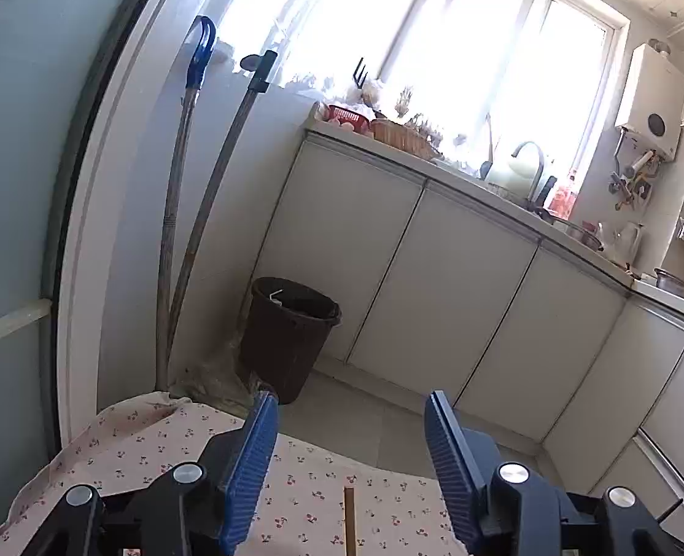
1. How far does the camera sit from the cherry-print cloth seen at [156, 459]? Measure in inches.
The cherry-print cloth seen at [156, 459] sits about 15.1 inches away.
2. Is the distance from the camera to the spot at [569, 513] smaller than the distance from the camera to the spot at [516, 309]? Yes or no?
Yes.
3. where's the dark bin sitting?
it's on the floor in front of the pale cabinets.
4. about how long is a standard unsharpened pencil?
about 19 cm
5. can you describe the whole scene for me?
it looks like a kitchen seen at a tilt, with pale cabinets under a counter, a bright window above and a white boiler-like unit on the wall. a dark bin stands on the floor, and two long poles lean against the wall on the left. in front, an open gripper with blue-grey fingers is over a pale cloth with a small red print.
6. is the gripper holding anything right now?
no, its two fingers are open with nothing gripped between them.
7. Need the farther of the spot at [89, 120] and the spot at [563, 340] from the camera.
That's the spot at [563, 340].
